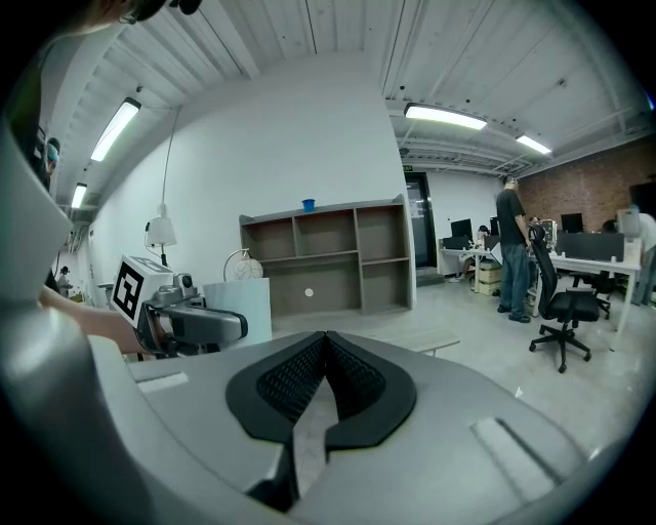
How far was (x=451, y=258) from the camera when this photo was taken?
3.259 metres

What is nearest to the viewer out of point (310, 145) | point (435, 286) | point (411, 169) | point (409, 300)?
point (409, 300)

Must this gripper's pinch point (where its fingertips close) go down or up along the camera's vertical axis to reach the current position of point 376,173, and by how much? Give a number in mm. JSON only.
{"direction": "up", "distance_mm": 549}

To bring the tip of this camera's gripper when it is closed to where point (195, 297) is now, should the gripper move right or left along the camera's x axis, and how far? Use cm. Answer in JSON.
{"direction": "left", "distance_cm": 18.0}

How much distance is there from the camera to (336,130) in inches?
32.24

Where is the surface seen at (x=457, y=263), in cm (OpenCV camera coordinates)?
(323.4, 12.3, 322.7)

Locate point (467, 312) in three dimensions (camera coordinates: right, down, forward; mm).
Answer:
(1961, 763, 1680)

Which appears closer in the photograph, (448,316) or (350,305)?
(350,305)

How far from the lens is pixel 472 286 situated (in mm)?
2509

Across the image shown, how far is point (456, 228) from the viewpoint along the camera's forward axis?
2623 millimetres

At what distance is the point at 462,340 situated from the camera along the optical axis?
3.911ft

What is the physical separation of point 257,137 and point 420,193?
3816 mm

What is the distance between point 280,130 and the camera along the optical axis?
0.843 meters

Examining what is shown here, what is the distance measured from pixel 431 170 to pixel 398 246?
3779 mm

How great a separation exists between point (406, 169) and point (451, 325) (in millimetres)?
2824

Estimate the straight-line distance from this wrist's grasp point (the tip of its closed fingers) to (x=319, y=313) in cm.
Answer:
81.8

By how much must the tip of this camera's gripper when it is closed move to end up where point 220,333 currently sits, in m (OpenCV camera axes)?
(-0.092, 0.017, 0.011)

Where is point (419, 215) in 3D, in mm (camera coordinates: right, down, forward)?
(2235, -1038, 3416)

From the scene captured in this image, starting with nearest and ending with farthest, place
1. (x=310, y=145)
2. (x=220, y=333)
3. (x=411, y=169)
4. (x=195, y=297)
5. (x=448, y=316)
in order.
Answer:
(x=220, y=333) < (x=195, y=297) < (x=310, y=145) < (x=448, y=316) < (x=411, y=169)

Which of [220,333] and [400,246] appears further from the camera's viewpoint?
[400,246]

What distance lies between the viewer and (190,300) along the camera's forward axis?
0.164 metres

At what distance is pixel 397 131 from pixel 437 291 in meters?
3.006

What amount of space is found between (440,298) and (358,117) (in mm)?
2886

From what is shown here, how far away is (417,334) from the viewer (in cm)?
52.0

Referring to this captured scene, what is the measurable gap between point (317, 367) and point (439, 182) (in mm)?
4602

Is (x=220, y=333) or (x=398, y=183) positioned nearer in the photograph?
(x=220, y=333)

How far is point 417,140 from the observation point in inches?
80.53
